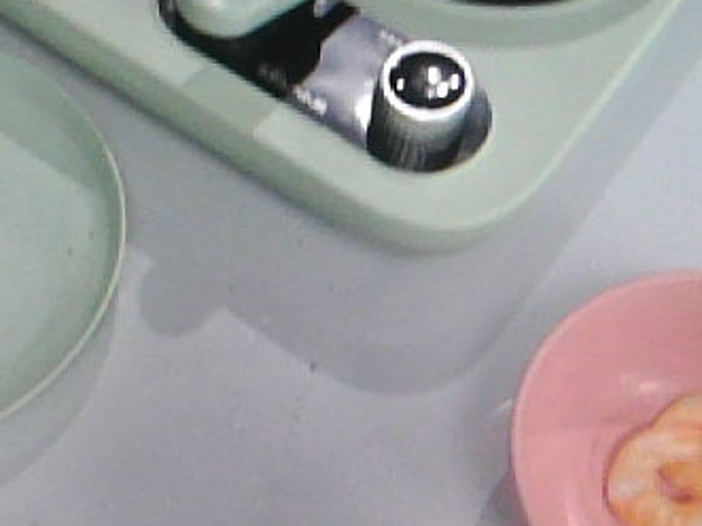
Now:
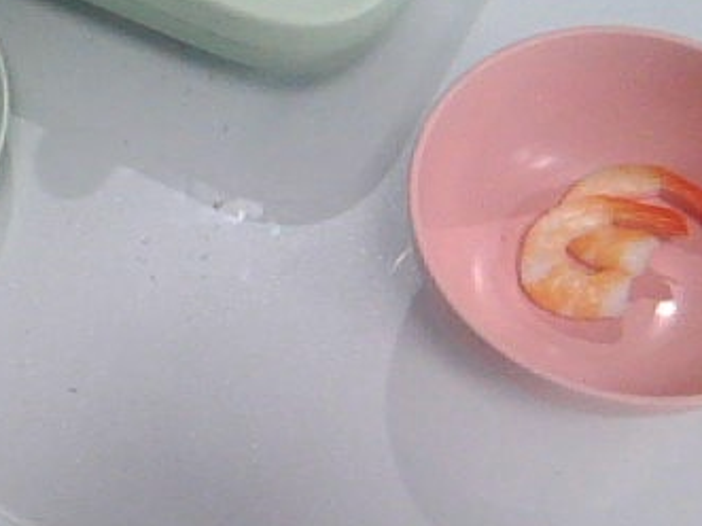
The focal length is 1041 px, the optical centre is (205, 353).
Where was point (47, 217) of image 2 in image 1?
[146, 354]
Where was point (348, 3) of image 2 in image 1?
[474, 207]
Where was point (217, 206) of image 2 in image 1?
[313, 366]
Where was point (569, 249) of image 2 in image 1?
[660, 471]
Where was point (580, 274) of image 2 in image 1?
[666, 502]
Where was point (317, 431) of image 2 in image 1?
out of view
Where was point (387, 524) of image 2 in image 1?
out of view
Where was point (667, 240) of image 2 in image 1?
out of view
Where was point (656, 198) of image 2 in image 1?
out of view
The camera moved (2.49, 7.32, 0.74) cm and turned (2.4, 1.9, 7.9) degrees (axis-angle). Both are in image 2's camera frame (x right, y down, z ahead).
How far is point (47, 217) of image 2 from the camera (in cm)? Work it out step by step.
Match in image 1: (146, 354)
Lens distortion: small
With the camera's turn undone = (146, 354) rotated by (-2.4, -1.9, -7.9) degrees = (115, 408)
Parallax in y = 408 - 217 = 191 px
Pixels from centre = 408 - 353 = 55 px
Depth = (focal length × move down - pixels from centre × move ahead) / parallax = (1041 × 7.32 - 55 × 0.74) / 191 = (7620.12 - 40.7) / 191 = 7579.42 / 191 = 39.7 cm
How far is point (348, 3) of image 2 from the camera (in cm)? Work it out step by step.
Match in image 1: (474, 207)
Lens distortion: small
With the camera's turn undone = (474, 207) rotated by (-2.4, -1.9, -7.9) degrees = (417, 219)
Parallax in y = 219 - 3 = 216 px
Pixels from centre = 219 - 353 = -134 px
Depth = (focal length × move down - pixels from centre × move ahead) / parallax = (1041 × 7.32 - (-134) × 0.74) / 216 = (7620.12 - (-99.16)) / 216 = 7719.28 / 216 = 35.7 cm
